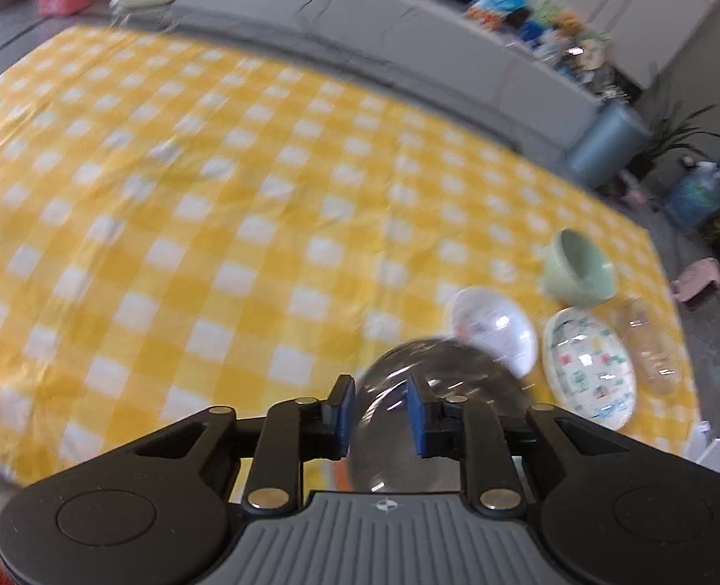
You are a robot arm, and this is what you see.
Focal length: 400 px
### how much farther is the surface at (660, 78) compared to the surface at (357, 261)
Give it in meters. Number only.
1.023

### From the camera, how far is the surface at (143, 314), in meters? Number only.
0.267

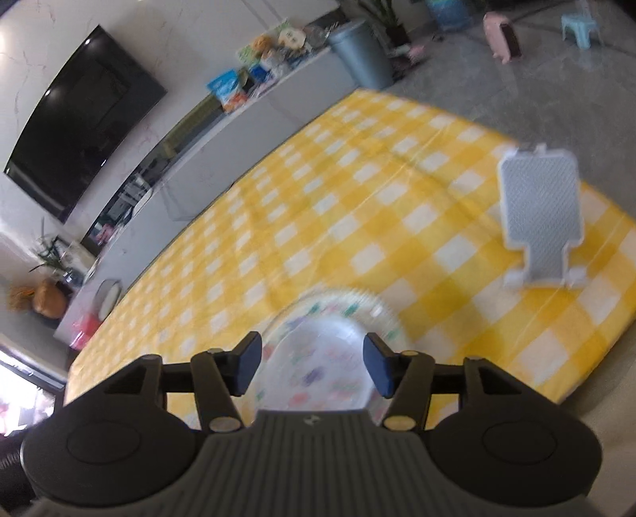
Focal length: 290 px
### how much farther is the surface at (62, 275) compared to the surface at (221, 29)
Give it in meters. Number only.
0.461

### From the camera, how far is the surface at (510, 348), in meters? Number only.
0.167

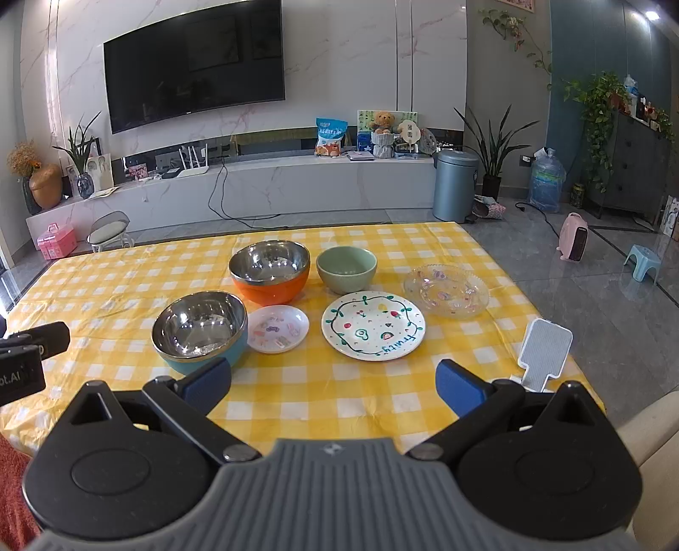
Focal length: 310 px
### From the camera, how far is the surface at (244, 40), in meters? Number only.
1.413

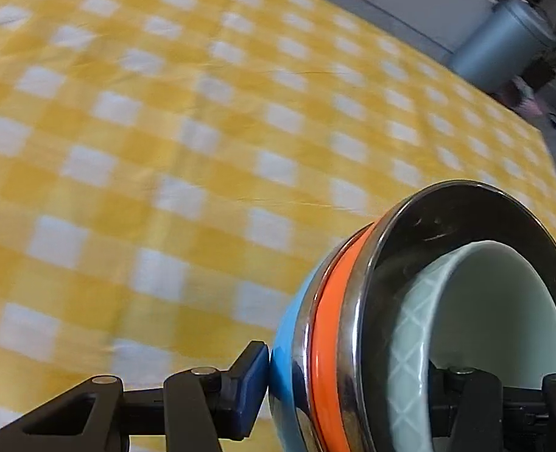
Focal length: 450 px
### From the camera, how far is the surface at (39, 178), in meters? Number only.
0.250

